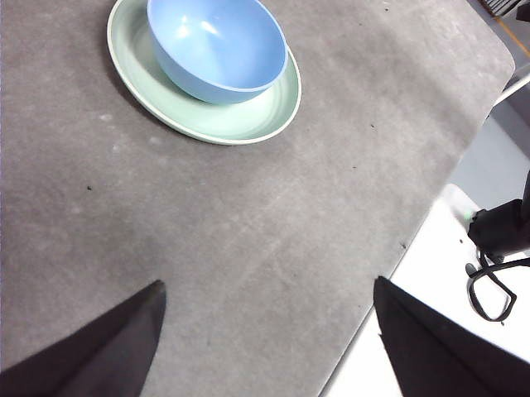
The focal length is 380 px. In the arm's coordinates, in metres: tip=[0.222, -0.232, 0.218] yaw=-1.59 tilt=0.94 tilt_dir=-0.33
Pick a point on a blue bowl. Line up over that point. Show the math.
Blue bowl: pixel (221, 49)
Where the gripper would land: (170, 359)
Offset right in the picture ≈ 0.010 m
Offset up in the picture ≈ 0.316 m
Picture right, in the arm's axes = (cos(yaw), sin(yaw)) = (cos(-1.59), sin(-1.59)) = (-0.019, -1.000)
Picture up, in the arm's axes = (-sin(yaw), cos(yaw)) = (1.000, -0.019)
Move = offset right · picture right + offset up · picture up = 0.010 · (-0.019, -1.000) + 0.316 · (1.000, -0.019) = (0.316, -0.016) m
New position = tip + move = (0.222, -0.232) + (0.316, -0.016) = (0.538, -0.248) m
Distance to move = √(0.316² + (-0.016)²) = 0.316 m
Lined up already (within 0.02 m)? 0.316 ≥ 0.02, so no
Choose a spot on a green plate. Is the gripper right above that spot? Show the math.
Green plate: pixel (251, 121)
Where the gripper would land: (170, 359)
Offset right in the picture ≈ 0.051 m
Offset up in the picture ≈ 0.235 m
Picture right, in the arm's axes = (cos(yaw), sin(yaw)) = (cos(-1.59), sin(-1.59)) = (-0.019, -1.000)
Picture up, in the arm's axes = (-sin(yaw), cos(yaw)) = (1.000, -0.019)
Move = offset right · picture right + offset up · picture up = 0.051 · (-0.019, -1.000) + 0.235 · (1.000, -0.019) = (0.234, -0.055) m
New position = tip + move = (0.222, -0.232) + (0.234, -0.055) = (0.456, -0.287) m
Distance to move = √(0.234² + (-0.055)²) = 0.240 m
Lined up (within 0.02 m)? 0.240 ≥ 0.02, so no
